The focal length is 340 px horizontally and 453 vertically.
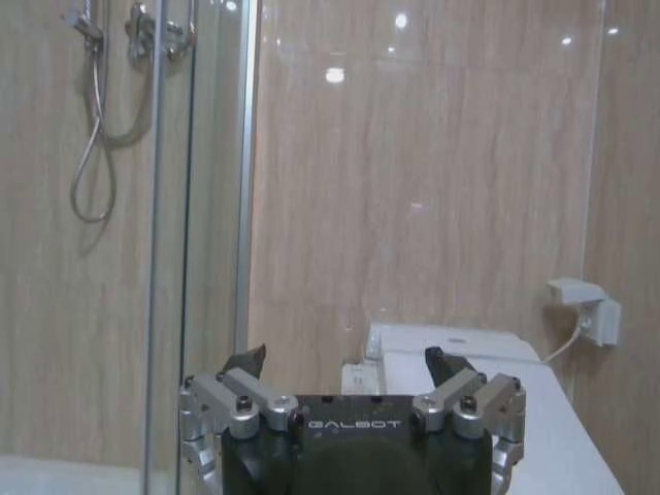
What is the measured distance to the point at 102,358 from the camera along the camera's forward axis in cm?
101.8

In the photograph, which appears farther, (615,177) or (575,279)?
(575,279)

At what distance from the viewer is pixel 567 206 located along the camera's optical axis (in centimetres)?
102.2

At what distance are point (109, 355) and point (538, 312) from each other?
1325mm

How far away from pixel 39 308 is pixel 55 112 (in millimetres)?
450

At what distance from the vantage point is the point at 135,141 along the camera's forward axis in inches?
39.81

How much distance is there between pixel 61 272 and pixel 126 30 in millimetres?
586

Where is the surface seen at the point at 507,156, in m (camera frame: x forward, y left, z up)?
(1.015, -0.530, 0.226)

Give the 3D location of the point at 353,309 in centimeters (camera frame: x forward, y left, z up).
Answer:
(104.0, -6.0, -12.8)

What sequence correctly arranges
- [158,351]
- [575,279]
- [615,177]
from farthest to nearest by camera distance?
[575,279]
[615,177]
[158,351]

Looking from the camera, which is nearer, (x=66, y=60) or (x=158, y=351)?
(x=158, y=351)

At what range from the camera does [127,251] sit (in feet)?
3.341

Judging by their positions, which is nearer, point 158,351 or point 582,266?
point 158,351

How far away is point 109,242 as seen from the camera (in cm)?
101.9

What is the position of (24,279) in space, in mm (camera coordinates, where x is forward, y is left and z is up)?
(1014, 942, -56)

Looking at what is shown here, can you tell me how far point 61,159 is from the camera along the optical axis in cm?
101.2

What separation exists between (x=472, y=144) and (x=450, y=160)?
0.077m

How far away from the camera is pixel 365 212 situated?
102.6 centimetres

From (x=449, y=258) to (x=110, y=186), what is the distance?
3.443ft

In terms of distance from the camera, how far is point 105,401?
3.337 feet

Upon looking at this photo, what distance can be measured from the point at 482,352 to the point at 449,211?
37.2 cm

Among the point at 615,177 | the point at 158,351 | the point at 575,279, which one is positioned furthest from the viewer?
the point at 575,279

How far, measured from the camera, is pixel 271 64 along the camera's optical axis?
1.018m
